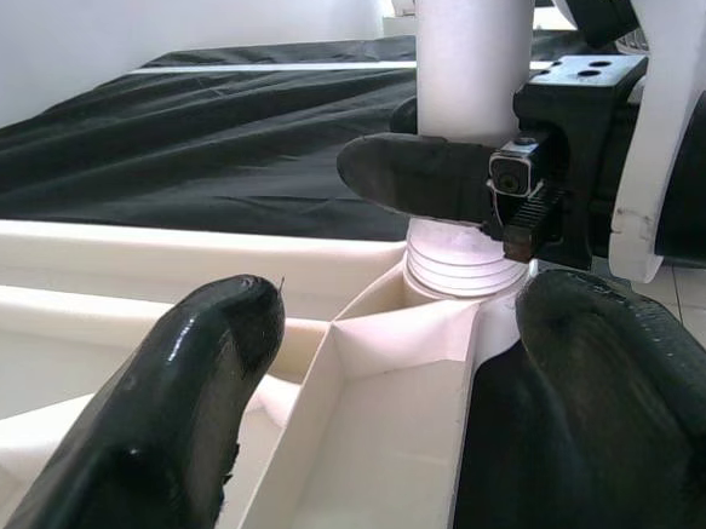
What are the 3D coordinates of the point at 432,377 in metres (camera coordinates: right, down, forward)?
(0.033, 0.046, 0.200)

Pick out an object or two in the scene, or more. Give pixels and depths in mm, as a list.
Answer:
- leg (475, 56): 139 mm

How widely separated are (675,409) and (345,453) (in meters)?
0.14

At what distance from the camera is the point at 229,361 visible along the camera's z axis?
0.07 metres

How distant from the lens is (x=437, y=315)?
193 mm

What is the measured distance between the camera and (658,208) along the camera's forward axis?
4.69 inches

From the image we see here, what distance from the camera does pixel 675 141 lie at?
4.43 inches

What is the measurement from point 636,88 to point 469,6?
0.05m

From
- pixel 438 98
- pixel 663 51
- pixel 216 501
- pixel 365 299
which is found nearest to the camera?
pixel 216 501

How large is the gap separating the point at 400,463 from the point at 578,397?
0.365ft

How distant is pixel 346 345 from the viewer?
20.0 cm

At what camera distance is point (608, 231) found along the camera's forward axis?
13.1cm

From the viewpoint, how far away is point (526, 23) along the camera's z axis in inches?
5.43

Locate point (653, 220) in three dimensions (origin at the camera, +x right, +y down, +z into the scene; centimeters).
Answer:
(7.4, -1.1, 12.1)

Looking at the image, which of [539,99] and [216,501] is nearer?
[216,501]

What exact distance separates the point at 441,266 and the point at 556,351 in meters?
0.10

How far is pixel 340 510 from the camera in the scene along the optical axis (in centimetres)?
16.6

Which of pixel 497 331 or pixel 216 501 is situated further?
pixel 497 331
